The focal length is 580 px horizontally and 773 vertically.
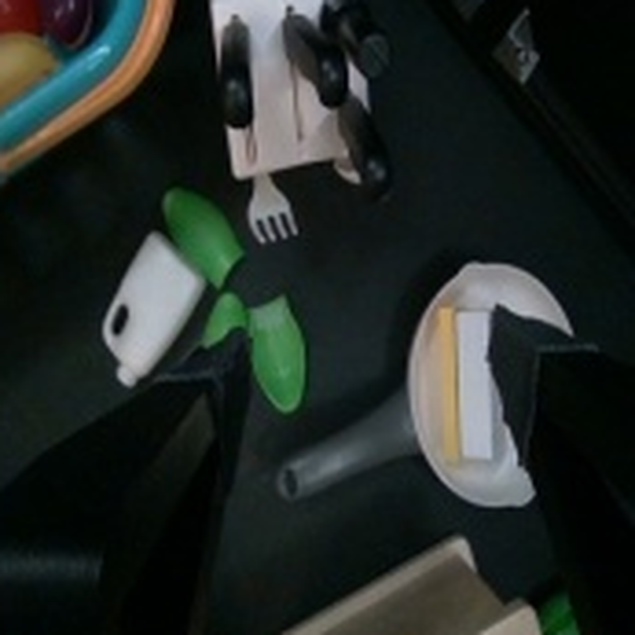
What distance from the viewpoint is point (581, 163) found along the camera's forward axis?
388 millimetres

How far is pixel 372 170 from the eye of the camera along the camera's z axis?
236 millimetres

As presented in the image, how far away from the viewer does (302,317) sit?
388 mm

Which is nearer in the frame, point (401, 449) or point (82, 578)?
point (82, 578)

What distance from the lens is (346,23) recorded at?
23.4 centimetres

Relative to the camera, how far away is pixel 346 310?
39.0cm

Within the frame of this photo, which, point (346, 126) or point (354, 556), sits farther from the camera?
point (354, 556)

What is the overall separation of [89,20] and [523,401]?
326 mm

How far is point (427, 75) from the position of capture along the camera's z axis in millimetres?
397

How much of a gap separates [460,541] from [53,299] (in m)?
0.292

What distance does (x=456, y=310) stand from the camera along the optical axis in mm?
368

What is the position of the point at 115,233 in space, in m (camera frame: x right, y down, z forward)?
(-0.131, -0.042, 0.379)

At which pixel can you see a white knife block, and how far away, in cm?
[288,67], 26.6 cm

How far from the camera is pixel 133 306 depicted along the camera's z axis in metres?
0.356

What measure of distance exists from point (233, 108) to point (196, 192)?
6.94 inches

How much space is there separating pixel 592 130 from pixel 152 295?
30.2cm

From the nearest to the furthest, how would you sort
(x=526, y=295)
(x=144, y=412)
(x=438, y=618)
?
(x=144, y=412) → (x=438, y=618) → (x=526, y=295)

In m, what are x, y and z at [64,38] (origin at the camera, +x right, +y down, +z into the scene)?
(-0.153, -0.126, 0.347)
